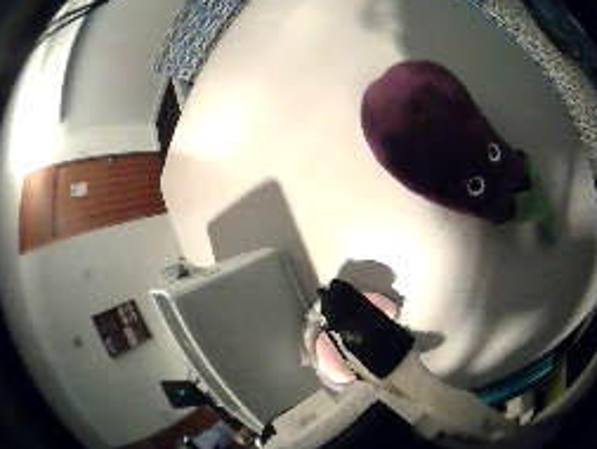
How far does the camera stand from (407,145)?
91mm

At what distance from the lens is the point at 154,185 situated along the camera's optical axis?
2.416 m

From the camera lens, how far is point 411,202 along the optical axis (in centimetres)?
15.2

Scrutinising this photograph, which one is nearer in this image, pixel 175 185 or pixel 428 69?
pixel 428 69

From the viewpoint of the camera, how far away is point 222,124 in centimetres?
28.4

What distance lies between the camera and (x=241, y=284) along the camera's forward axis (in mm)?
194

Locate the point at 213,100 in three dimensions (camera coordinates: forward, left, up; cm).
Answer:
(29.0, 17.5, 24.3)

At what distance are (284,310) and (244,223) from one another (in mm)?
157

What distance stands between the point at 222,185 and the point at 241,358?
0.276 meters

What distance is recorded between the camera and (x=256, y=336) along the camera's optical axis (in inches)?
7.21

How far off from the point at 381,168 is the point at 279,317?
21.3 cm

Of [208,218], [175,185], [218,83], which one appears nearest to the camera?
[218,83]

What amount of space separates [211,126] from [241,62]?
0.136 m

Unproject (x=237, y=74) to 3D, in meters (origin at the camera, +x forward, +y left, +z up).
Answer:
(0.242, 0.113, 0.259)

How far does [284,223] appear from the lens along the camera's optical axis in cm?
25.0

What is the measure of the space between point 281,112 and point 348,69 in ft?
0.328

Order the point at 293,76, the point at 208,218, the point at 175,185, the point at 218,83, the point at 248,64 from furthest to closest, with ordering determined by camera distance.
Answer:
1. the point at 175,185
2. the point at 208,218
3. the point at 218,83
4. the point at 248,64
5. the point at 293,76

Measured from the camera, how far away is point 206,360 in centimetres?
13.5

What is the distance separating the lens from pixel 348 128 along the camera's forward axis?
170mm

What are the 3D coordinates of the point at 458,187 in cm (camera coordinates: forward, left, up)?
(8.4, -10.0, 2.2)

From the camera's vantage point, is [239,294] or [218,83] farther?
[218,83]

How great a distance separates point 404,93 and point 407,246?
0.142 m

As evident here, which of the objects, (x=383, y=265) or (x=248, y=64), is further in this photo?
(x=248, y=64)
